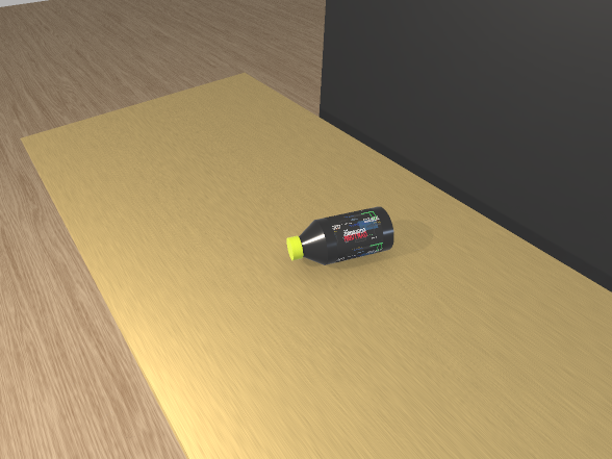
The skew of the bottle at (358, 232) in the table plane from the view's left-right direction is 18 deg.
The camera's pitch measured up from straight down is 44 deg.
